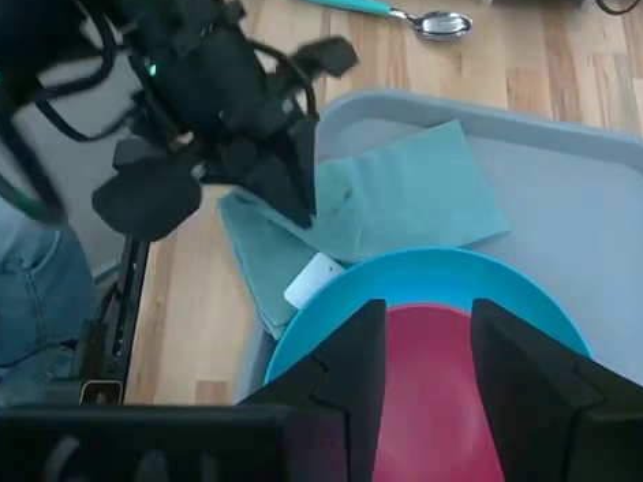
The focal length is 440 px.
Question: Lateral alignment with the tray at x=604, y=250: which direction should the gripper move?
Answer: right

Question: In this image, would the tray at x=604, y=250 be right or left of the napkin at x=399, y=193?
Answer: right

